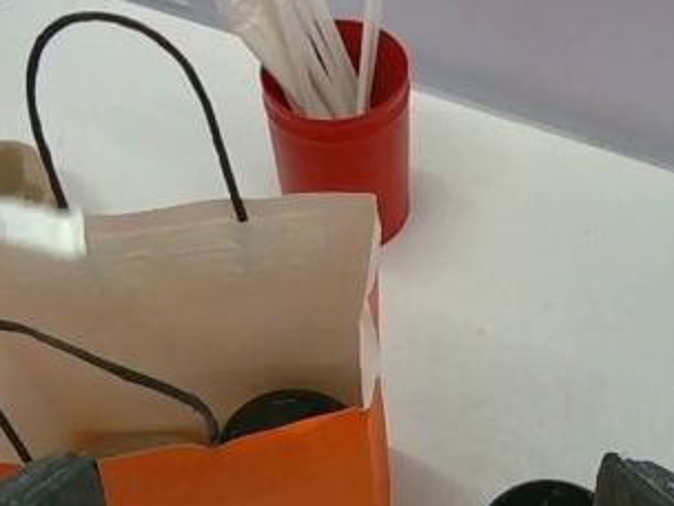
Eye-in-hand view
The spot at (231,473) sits 0.361 metres from the camera.
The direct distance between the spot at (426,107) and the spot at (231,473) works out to 0.517 metres.
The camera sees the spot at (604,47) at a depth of 0.723 metres.
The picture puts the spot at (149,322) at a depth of 0.466 metres.
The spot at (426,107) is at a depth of 0.810 metres.
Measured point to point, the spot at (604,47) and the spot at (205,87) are 0.363 metres apart.
